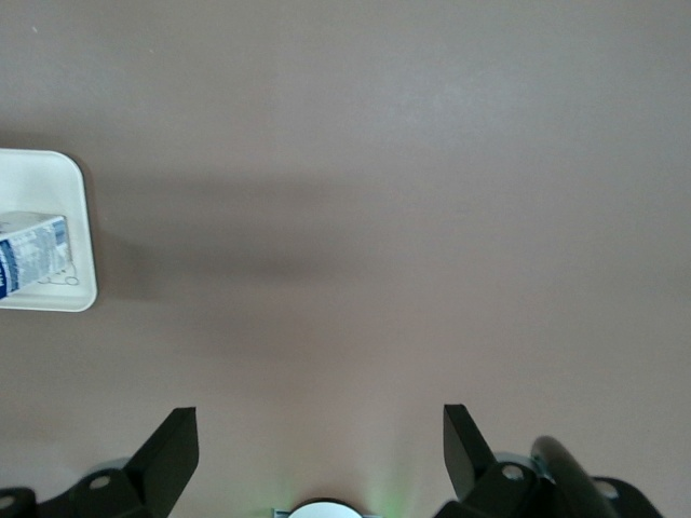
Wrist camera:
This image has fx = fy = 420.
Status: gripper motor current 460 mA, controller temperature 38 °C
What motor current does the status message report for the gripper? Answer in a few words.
460 mA
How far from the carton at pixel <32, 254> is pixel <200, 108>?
266 mm
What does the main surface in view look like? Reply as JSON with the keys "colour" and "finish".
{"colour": "greyish beige", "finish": "smooth, slightly shiny"}
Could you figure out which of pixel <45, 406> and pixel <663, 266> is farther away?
pixel <45, 406>
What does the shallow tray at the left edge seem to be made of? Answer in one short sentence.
It looks like it's made of smooth plastic.
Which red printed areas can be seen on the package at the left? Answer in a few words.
None; its printing is blue.
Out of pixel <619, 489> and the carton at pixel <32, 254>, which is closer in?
pixel <619, 489>
